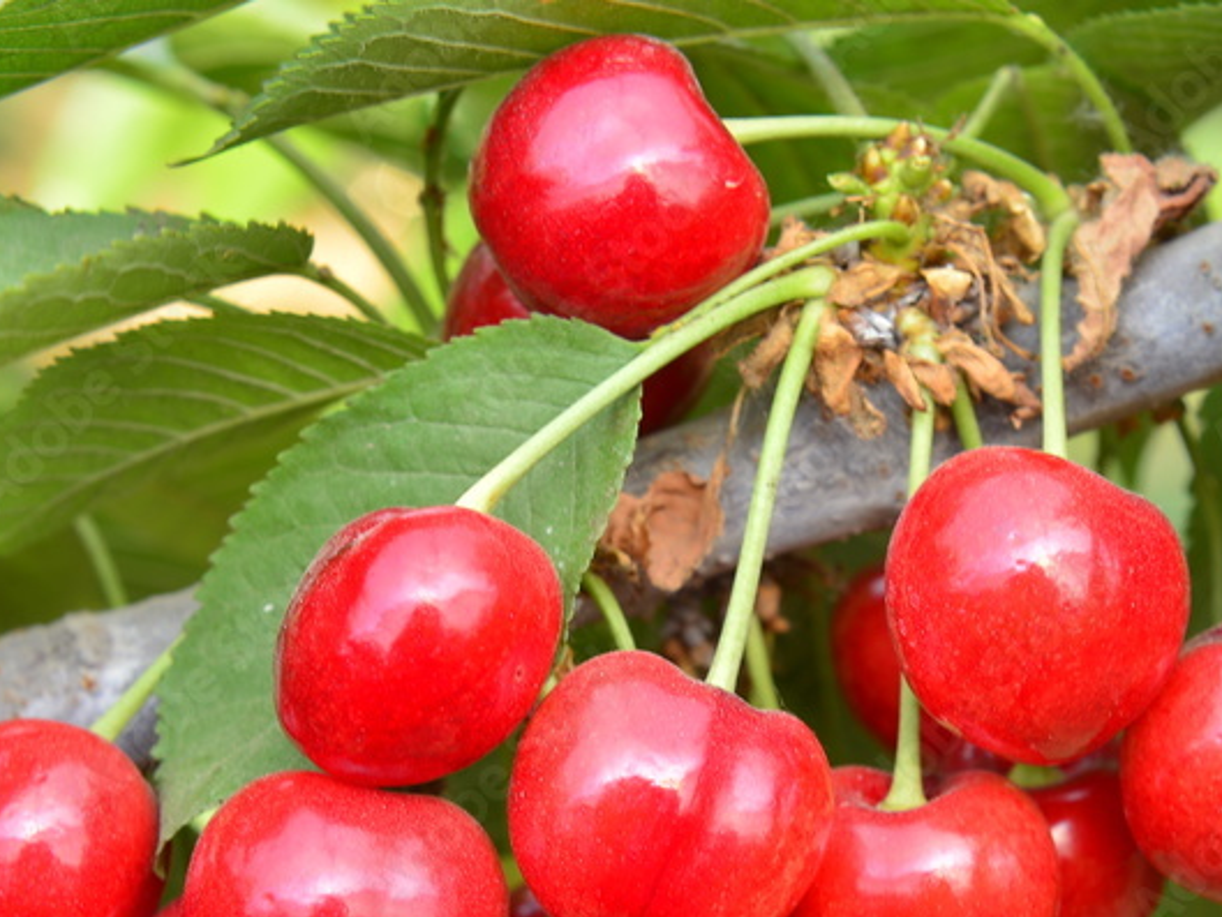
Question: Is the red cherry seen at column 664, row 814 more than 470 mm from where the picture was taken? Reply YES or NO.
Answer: NO

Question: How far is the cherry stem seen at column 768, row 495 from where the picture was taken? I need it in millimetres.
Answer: 217 mm

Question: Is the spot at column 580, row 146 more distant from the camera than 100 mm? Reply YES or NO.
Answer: YES

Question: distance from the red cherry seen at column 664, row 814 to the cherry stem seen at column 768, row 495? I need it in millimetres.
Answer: 31 mm

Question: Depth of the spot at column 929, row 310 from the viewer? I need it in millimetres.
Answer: 235 mm

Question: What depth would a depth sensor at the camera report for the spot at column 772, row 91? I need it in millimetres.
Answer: 282 mm

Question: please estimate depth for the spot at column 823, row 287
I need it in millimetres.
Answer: 231 mm

